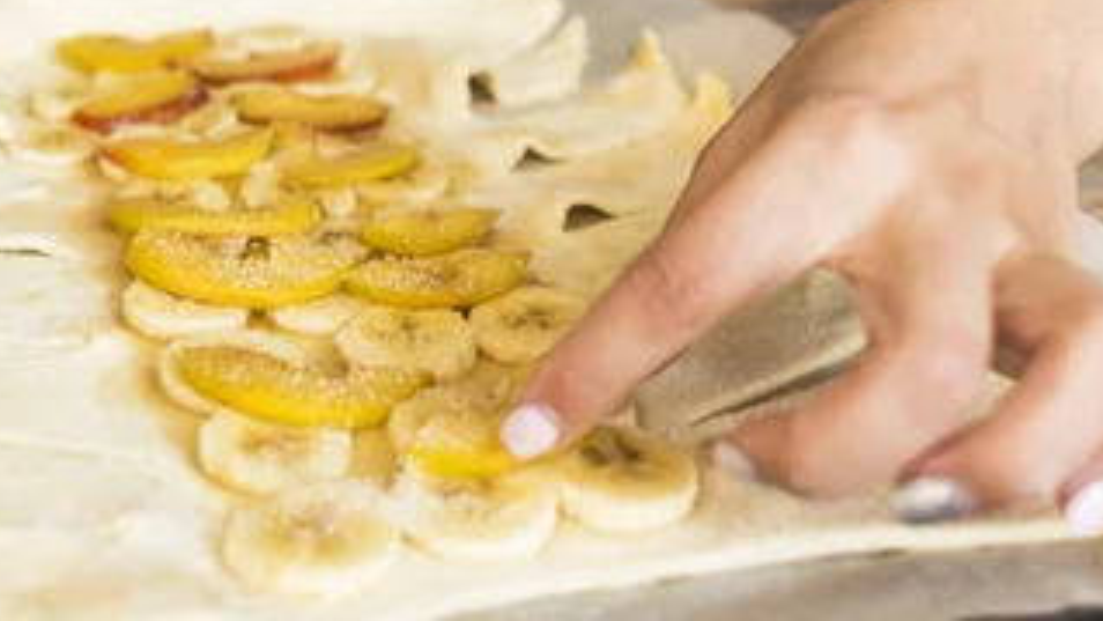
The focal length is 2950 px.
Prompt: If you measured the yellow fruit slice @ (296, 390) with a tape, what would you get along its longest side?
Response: roughly 6.0 cm

